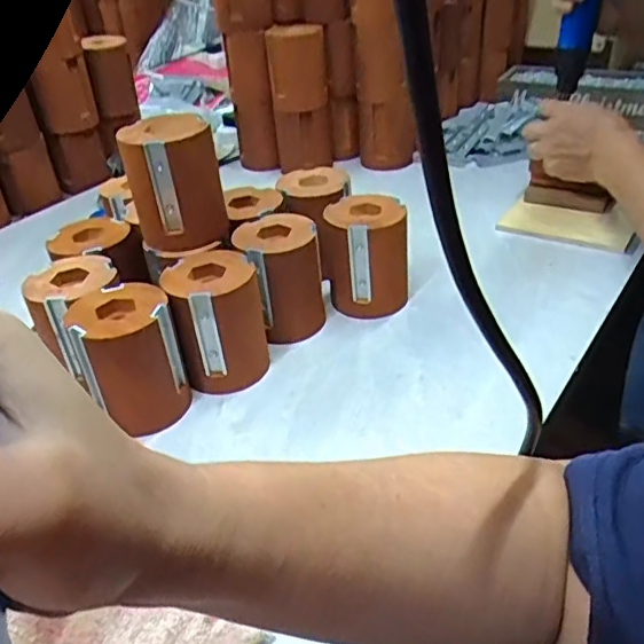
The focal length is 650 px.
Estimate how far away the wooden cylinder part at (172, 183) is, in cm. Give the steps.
Edge pixels: (158, 115), (192, 250)
Real size ≈ 12.2 cm
Apparent size = √((192 - 158)² + (250 - 115)²) = 139 px
Distance from the camera = focal length · real size / apparent size = 650 · 12.2 / 139 = 57.1 cm
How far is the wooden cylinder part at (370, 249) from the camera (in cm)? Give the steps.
Edge pixels: (364, 194), (364, 319)
Real size ≈ 12.2 cm
Apparent size = 319 - 194 = 125 px
Distance from the camera = focal length · real size / apparent size = 650 · 12.2 / 125 = 63.4 cm
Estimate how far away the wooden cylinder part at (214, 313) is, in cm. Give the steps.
Edge pixels: (200, 252), (242, 390)
Real size ≈ 12.6 cm
Apparent size = √((242 - 200)² + (390 - 252)²) = 144 px
Distance from the camera = focal length · real size / apparent size = 650 · 12.6 / 144 = 56.9 cm
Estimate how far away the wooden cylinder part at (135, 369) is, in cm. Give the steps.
Edge pixels: (109, 288), (148, 435)
Real size ≈ 12.5 cm
Apparent size = √((148 - 109)² + (435 - 288)²) = 152 px
Distance from the camera = focal length · real size / apparent size = 650 · 12.5 / 152 = 53.5 cm
